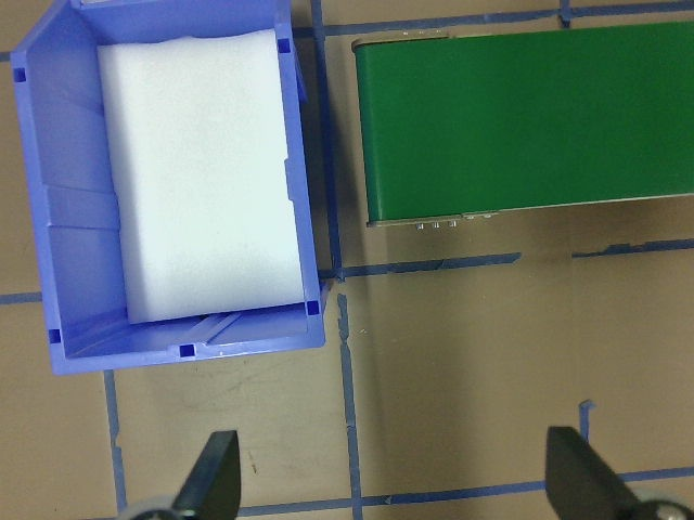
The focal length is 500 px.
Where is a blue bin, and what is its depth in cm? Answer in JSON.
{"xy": [92, 336], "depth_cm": 41.0}
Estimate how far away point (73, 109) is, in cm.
41.2
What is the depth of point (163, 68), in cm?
45.7
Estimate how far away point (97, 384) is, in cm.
51.0
